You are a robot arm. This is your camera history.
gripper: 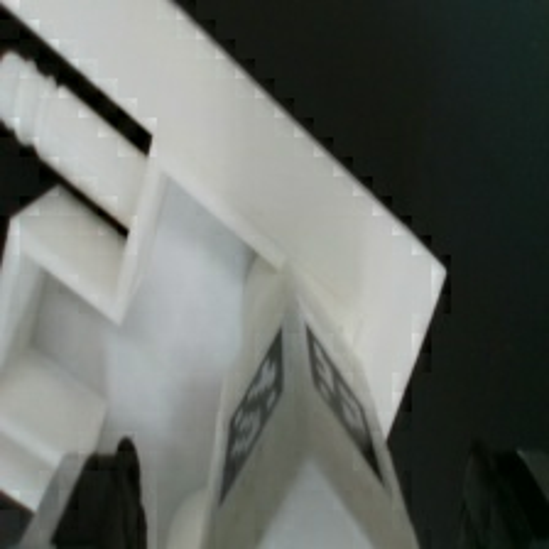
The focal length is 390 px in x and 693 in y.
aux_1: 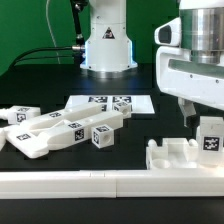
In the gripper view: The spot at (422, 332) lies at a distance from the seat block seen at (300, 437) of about 79 millimetres.
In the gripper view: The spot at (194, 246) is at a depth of 145 millimetres.
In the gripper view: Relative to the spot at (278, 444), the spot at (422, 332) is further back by 59 millimetres.
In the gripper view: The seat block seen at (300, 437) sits 62 millimetres from the camera.
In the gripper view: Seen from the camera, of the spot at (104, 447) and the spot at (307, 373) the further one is the spot at (104, 447).
